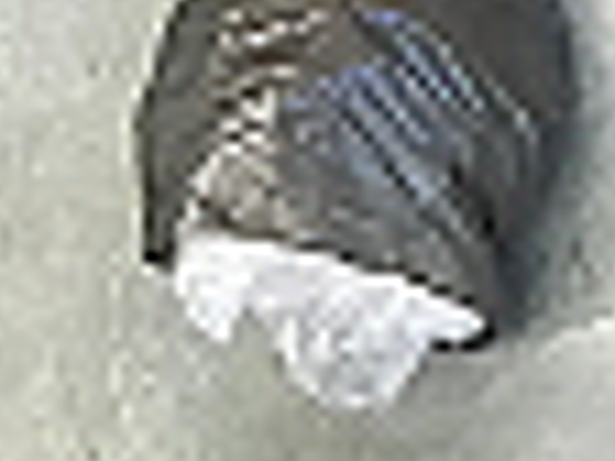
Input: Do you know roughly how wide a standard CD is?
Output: A standard CD is about 12 centimetres across.
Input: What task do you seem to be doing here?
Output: I can't tell what the task is from this blurry close-up, as nothing is clearly being handled.
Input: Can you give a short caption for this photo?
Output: Dark, shiny bag-like object with crumpled white material
Input: The point near (356,71) vs the spot at (82,312): is the first one nearer the camera?
Output: Yes.
Input: Please tell me the depth of the spot at (280,60) as seen from the camera. Report lengths in centimetres. Tell me briefly.
Output: Maybe 60.6 centimetres.
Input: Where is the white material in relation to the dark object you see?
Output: The white material is sticking out from under the lower edge of the dark object.
Input: Of the two, the spot at (510,312) and the spot at (60,115), which is closest to the camera? Tell me briefly.
Output: The spot at (510,312), I think.
